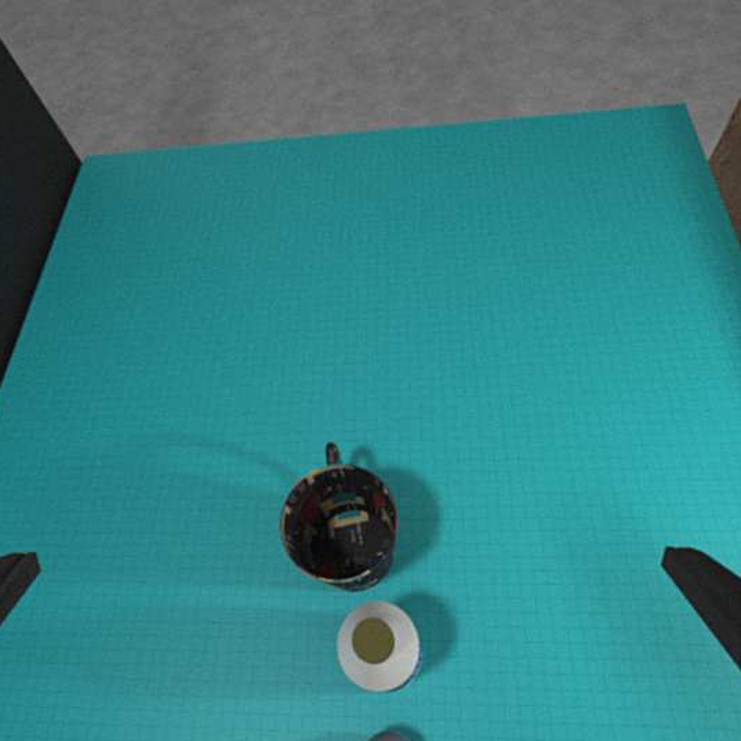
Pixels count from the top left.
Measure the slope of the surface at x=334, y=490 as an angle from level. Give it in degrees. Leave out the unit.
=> 85
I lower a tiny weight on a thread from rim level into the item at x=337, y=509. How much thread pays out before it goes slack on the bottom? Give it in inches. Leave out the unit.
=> 4.1
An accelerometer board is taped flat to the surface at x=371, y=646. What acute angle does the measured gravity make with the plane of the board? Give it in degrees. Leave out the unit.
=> 90
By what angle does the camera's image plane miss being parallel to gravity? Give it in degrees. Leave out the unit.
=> 59
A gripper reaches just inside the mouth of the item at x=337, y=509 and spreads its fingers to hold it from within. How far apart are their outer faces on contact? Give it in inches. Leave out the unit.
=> 3.8
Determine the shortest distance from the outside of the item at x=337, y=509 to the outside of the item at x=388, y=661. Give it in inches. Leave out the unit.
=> 0.7
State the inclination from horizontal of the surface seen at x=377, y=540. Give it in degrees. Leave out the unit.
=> 0
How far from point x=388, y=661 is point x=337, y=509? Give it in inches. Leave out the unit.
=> 7.2
